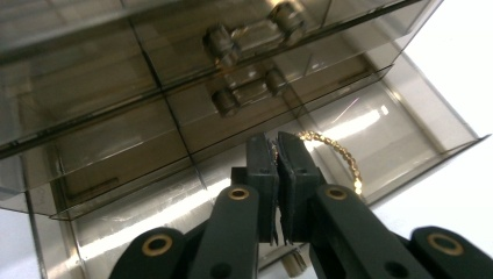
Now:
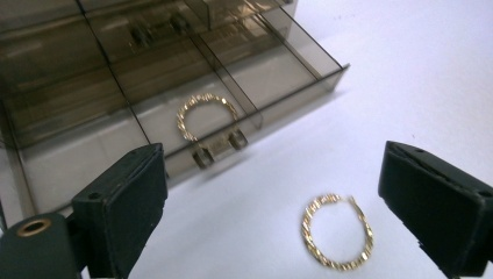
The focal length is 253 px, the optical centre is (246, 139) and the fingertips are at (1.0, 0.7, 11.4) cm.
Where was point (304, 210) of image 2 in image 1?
out of view
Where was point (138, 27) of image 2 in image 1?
[222, 89]
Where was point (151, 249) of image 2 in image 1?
out of view
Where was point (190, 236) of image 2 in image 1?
out of view
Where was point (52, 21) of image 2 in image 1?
[125, 100]
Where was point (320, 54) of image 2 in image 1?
[440, 109]
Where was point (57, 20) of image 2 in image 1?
[130, 98]
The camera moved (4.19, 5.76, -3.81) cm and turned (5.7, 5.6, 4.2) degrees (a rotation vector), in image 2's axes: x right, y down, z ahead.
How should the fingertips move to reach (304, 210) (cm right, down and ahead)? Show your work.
In image 1: out of view, so can't triangulate
Depth by eye ~ 16.2 cm
Right of the camera = (x - centre x) * depth / focal length = (304 - 246) * 16.2 / 253 = 3.7 cm
Down from the camera = (y - centre y) * depth / focal length = (210 - 139) * 16.2 / 253 = 4.5 cm
From the fingertips = (right, down, depth) - fingertips = (3.7, 4.5, 16.2) - (1.0, 0.7, 11.4) = (2.7, 3.8, 4.8) cm
Is that point where the fingertips would close? no
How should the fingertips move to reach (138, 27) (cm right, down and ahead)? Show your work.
In image 1: (222, 89)
Lens distortion: small
Without the rotation = (222, 89) rotated by (-5.7, -5.6, -4.2) degrees = (195, 117)
Parallax in y = 117 - 27 = 90 px
Pixels from centre = 117 - 139 = -22 px
Depth = (focal length * move down - pixels from centre * move ahead) / parallax = (253 * 5.76 - (-22) * (-3.81)) / 90 = (1457.28 - 83.82) / 90 = 1373.46 / 90 = 15.3 cm
Right of the camera = (x - centre x) * depth / focal length = (138 - 246) * 15.3 / 253 = -6.5 cm
Down from the camera = (y - centre y) * depth / focal length = (27 - 139) * 15.3 / 253 = -6.8 cm
From the fingertips = (right, down, depth) - fingertips = (-6.5, -6.8, 15.3) - (1.0, 0.7, 11.4) = (-7.5, -7.5, 3.9) cm
Is that point where the fingertips would close? no
